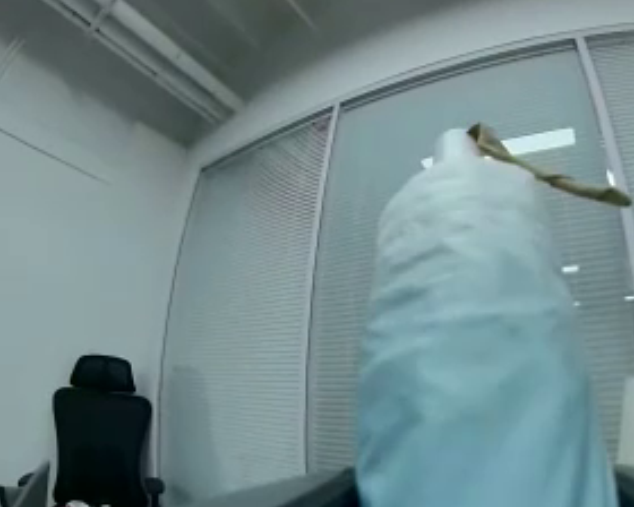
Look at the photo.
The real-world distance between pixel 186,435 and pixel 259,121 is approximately 5.5 feet.
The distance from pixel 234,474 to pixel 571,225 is 5.1 feet.
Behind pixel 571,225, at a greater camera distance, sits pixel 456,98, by 1.5 feet.
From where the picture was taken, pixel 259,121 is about 6.8 feet away.
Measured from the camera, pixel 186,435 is 5.2 feet away.
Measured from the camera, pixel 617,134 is 2.5 feet away.
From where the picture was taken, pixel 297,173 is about 5.4 feet away.
